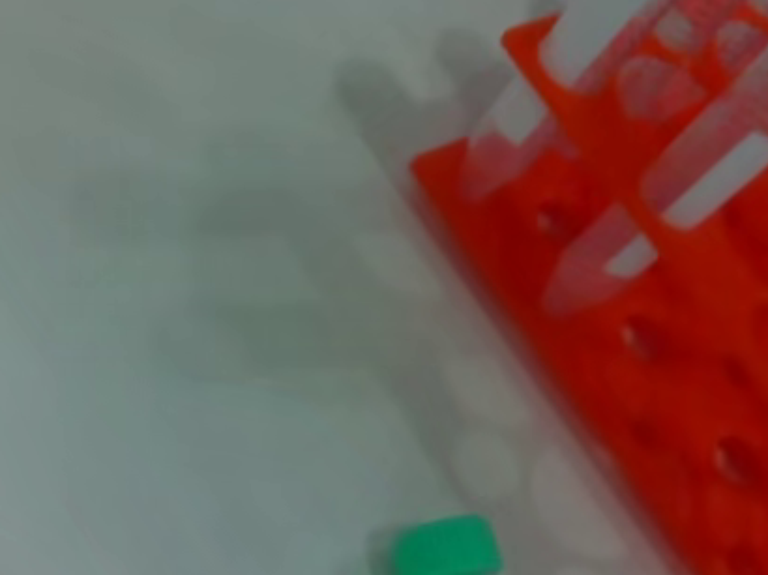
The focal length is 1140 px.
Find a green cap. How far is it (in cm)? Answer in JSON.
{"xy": [444, 553], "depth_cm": 21.7}
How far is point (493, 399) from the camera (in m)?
0.260
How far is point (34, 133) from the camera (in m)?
0.248
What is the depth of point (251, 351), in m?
0.242
